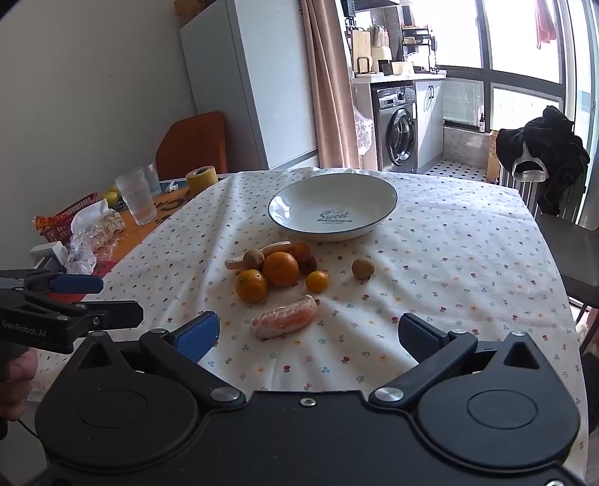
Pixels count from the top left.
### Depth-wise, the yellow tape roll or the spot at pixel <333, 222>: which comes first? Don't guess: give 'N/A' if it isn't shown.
Closer: the spot at pixel <333, 222>

